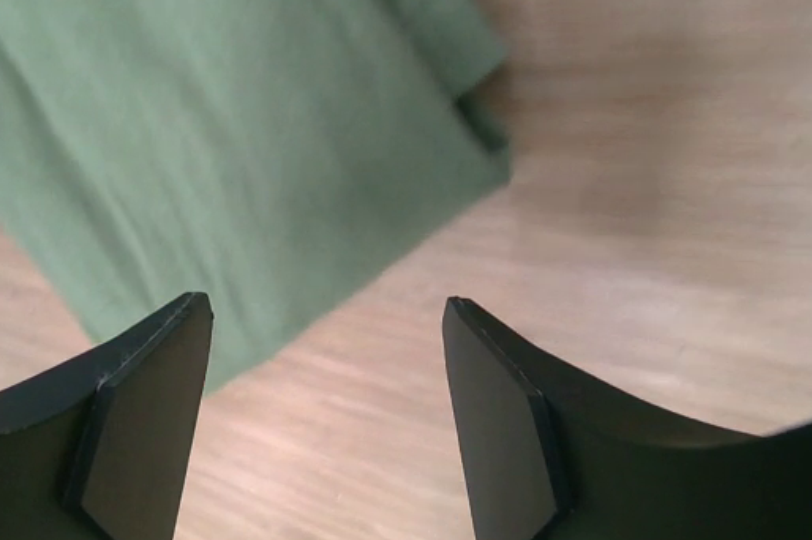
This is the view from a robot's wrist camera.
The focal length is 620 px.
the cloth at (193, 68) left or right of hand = left
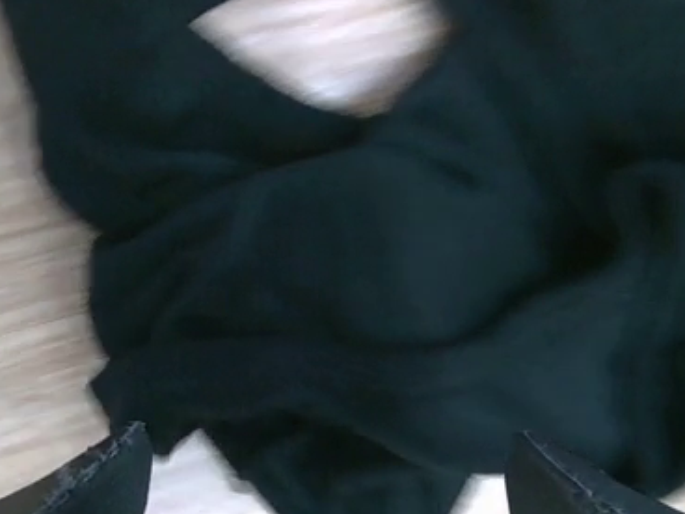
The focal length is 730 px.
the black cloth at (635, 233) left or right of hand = right
